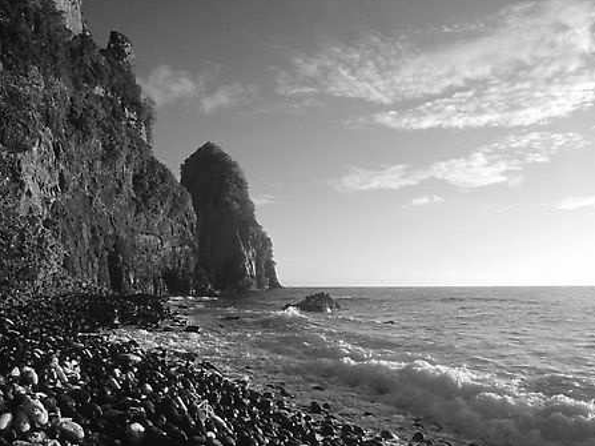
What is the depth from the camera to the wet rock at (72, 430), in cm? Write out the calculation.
Edge pixels: (58, 421), (83, 439)
Actual size across the view ≈ 32.8 cm
Size in the image = √((83 - 58)² + (439 - 421)²) = 31 px
Focal length ≈ 430 px
Depth = focal length × actual size / size in the image = 430 × 32.8 / 31 = 455.0 cm
